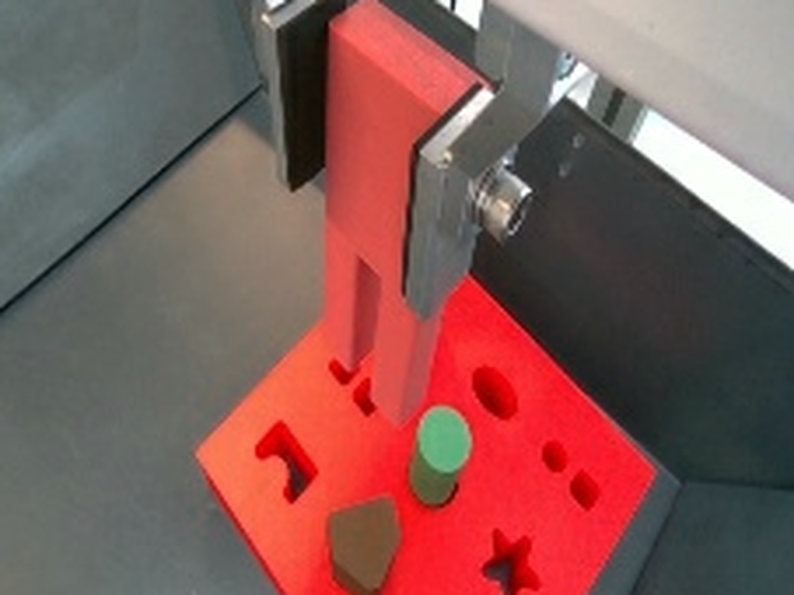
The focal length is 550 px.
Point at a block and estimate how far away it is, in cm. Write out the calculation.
Pixel: (365, 540)
Edges: (330, 551), (397, 551)
Size in the image = 397 − 330 = 67 px
Physical size ≈ 3.7 cm
Distance = focal length × physical size / size in the image = 550 × 3.7 / 67 = 30.4 cm
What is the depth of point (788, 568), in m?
0.341
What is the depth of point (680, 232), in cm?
36.5
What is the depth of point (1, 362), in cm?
45.9
